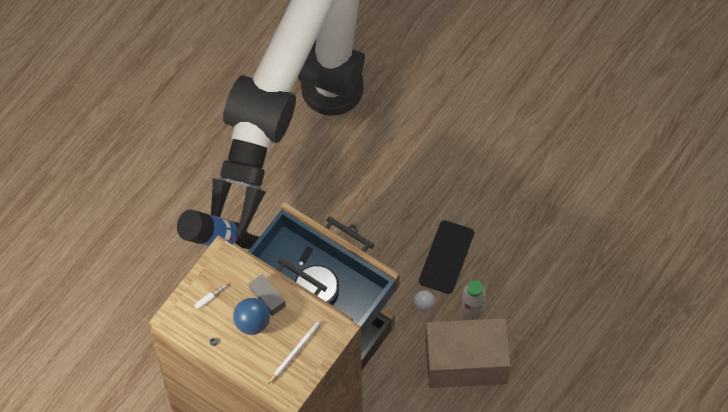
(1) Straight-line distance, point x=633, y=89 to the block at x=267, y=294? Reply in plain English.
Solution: Measured point to point, point x=633, y=89 and the block at x=267, y=294 are 1.12m apart.
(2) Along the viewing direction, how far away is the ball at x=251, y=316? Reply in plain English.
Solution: From the viewpoint of this photo, the ball at x=251, y=316 is 3.67m away.
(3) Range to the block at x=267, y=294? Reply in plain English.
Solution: As far as I can tell, the block at x=267, y=294 is 3.72m from the camera.
